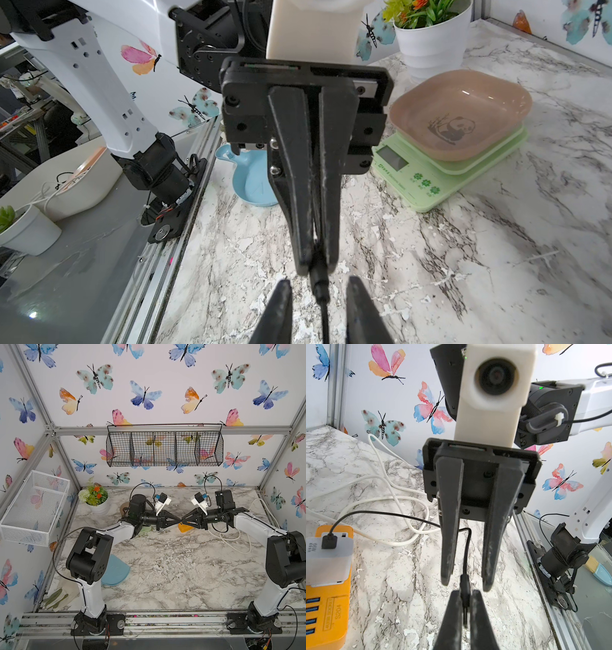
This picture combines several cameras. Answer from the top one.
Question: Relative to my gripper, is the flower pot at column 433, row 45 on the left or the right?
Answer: Right, that's it.

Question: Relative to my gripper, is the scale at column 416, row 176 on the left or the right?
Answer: Right, that's it.

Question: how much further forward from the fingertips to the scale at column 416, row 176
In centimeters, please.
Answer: 22.3 cm from the fingertips.

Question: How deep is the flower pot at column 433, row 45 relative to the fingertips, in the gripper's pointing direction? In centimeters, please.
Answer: Looks like 39.2 cm.

